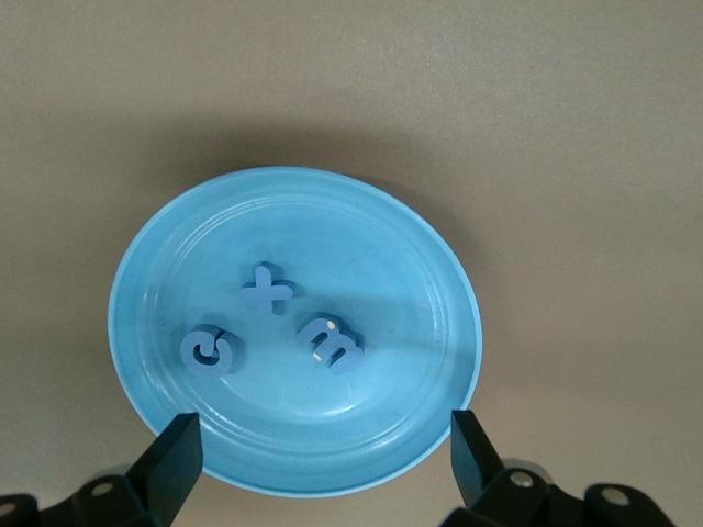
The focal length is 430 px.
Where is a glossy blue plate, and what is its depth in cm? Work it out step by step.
Pixel: (441, 279)
Edge pixels: (150, 218), (440, 443)
Span in the image = √((440 − 150)² + (443 − 218)²) = 367 px
Real span ≈ 19.3 cm
Depth = focal length × real span ÷ span in the image = 430 × 19.3 ÷ 367 = 22.6 cm
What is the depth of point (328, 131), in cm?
21.1
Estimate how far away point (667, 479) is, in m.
0.273
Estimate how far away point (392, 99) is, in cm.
20.5
